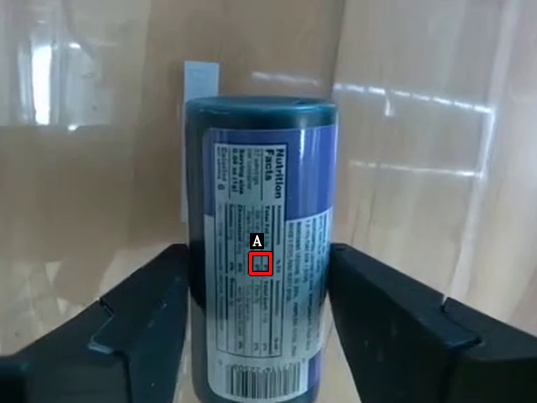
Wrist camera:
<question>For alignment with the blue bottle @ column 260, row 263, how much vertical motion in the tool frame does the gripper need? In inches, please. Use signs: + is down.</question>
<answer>-0.5</answer>
